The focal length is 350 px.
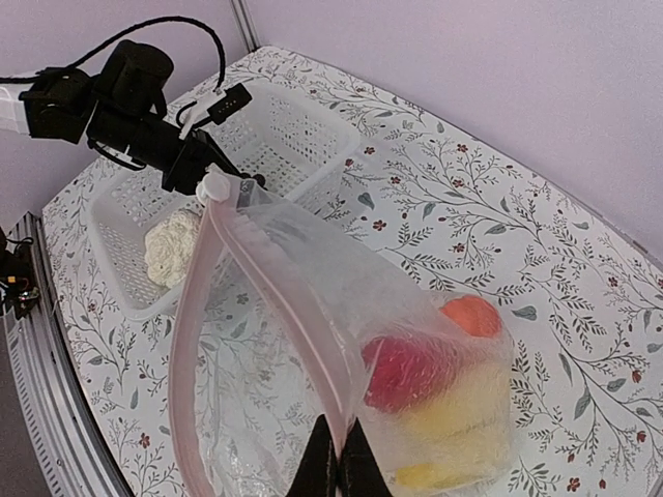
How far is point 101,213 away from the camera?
439mm

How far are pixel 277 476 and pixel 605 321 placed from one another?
16.57 inches

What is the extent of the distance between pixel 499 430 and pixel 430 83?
1.688 feet

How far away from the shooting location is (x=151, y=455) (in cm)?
33.9

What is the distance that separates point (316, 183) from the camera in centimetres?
38.0

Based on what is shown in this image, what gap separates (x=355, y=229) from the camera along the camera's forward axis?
1.517 feet

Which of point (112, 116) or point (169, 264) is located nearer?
point (112, 116)

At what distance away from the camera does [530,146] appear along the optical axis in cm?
46.2

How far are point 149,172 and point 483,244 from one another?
19.17 inches

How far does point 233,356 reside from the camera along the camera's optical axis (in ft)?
1.282

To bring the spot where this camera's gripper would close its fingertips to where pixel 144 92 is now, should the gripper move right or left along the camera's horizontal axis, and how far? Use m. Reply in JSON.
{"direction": "left", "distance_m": 0.195}

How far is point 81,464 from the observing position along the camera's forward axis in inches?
13.10

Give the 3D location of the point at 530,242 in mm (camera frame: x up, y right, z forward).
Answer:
(5, 256, 409)

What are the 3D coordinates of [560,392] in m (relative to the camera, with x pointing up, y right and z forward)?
(-0.161, 0.250, 0.309)

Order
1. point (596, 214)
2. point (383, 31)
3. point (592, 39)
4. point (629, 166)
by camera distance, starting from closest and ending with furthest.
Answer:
point (592, 39) < point (629, 166) < point (596, 214) < point (383, 31)

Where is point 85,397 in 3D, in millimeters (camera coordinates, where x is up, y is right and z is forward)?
(-217, -356, 389)

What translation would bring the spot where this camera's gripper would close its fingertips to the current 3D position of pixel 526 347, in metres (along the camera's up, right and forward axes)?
(-0.061, 0.216, 0.251)

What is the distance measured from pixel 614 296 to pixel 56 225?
98.1 centimetres

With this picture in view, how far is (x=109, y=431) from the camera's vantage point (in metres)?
0.358

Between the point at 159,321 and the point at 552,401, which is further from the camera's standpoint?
the point at 159,321

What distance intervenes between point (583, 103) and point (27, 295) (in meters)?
0.937

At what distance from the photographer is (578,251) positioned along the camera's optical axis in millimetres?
390

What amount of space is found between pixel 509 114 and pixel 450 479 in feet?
1.563

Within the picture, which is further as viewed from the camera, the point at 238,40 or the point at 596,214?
the point at 238,40

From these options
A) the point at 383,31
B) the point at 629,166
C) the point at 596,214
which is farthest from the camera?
the point at 383,31

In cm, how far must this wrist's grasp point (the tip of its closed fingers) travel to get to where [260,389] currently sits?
30.5

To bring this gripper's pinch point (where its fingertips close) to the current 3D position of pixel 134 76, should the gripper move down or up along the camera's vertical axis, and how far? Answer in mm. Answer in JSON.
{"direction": "up", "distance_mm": 223}
